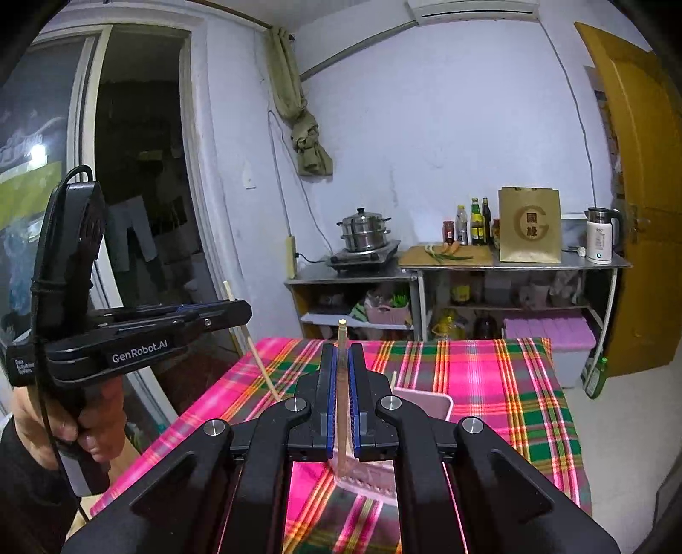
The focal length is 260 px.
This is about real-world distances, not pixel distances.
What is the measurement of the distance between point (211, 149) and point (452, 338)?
1625 mm

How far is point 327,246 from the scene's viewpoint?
1816 mm

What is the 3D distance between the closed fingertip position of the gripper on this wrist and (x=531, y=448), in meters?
0.375

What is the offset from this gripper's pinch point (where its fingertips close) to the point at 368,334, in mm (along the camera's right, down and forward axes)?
(185, 270, 1505)

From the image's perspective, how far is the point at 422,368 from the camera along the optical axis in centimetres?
52.9

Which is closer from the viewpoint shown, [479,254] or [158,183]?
[479,254]

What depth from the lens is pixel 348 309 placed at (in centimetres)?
147.8

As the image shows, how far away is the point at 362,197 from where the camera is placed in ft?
5.220

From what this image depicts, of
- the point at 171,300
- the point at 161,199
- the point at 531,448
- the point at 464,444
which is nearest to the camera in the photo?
the point at 464,444

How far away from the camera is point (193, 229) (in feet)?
8.417

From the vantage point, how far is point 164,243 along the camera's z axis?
2463 mm

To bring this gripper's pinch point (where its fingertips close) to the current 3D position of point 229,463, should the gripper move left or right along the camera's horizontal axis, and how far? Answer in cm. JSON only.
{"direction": "left", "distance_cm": 3.3}

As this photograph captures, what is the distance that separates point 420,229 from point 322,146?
32.83 inches

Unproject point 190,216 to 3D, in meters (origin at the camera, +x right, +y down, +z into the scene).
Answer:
(-1.655, -0.774, 2.517)

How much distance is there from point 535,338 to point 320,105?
174.5 centimetres

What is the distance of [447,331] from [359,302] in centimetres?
52.4

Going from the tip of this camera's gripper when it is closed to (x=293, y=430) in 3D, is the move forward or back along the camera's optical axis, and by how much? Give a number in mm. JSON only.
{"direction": "back", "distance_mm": 60}

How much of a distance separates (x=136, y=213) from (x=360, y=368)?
9.443 feet

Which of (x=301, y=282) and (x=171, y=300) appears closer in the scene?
(x=301, y=282)

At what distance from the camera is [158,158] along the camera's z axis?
2.136 meters

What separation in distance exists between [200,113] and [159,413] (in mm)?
1427

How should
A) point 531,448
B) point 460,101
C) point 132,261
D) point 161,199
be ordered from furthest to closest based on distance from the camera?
1. point 161,199
2. point 132,261
3. point 460,101
4. point 531,448

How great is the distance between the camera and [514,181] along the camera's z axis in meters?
1.134

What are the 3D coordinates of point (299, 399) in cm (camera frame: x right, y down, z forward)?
(-1.3, 3.6, 7.9)

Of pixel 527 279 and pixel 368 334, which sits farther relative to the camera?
pixel 368 334

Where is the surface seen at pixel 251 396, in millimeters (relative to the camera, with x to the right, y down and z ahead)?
(-198, 248, 533)

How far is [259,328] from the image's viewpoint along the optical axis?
1318 millimetres
